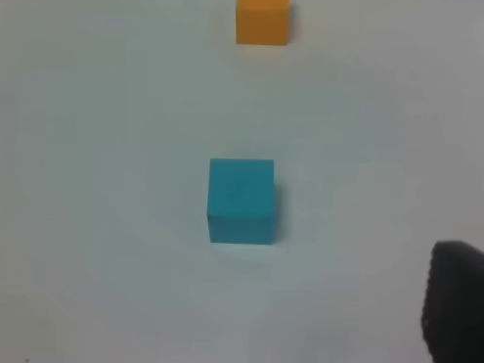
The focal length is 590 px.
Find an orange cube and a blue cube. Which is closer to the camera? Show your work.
Orange cube: pixel (264, 10), depth ≈ 45.8 cm
Blue cube: pixel (240, 200), depth ≈ 35.8 cm
Depths: 35.8 < 45.8
Answer: blue cube
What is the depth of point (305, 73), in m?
0.468
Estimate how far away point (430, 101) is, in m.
0.444
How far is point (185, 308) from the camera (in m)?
0.358
